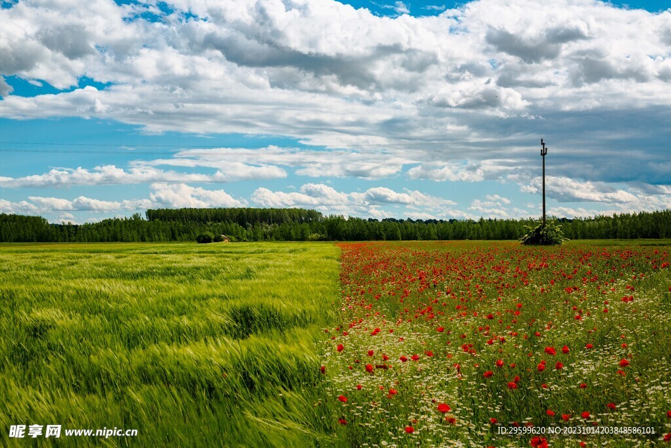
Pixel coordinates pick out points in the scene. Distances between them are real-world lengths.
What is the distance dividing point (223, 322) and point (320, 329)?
70.2 inches

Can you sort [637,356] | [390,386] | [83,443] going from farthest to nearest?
[637,356] > [390,386] > [83,443]

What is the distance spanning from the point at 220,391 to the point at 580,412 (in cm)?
379

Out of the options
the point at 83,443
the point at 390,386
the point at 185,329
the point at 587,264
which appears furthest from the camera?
the point at 587,264

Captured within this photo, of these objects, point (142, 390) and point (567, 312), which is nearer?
point (142, 390)

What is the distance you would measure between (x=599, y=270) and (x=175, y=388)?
14.6 metres

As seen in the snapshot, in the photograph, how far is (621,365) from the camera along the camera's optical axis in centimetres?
499

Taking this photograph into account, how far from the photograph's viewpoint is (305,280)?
13202mm

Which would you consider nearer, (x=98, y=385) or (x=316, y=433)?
(x=316, y=433)

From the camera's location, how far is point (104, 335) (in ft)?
23.3

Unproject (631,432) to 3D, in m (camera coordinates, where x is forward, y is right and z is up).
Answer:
(3.96, 2.62, -1.85)

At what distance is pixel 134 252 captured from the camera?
38.8m

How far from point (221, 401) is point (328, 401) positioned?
1180mm

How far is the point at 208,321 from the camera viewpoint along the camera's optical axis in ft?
26.2

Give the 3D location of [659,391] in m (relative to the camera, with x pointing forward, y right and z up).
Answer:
(4.63, 3.35, -1.73)

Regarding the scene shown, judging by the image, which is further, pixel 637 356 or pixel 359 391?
pixel 637 356

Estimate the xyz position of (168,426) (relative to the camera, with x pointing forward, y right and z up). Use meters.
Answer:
(4.28, -1.60, -1.94)

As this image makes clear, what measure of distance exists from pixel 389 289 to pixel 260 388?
7.07 meters

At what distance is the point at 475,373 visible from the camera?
534 cm

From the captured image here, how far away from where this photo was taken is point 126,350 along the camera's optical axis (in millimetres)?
6366

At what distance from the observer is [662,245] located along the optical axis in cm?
3991

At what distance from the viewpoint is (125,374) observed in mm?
5507

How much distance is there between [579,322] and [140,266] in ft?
54.8
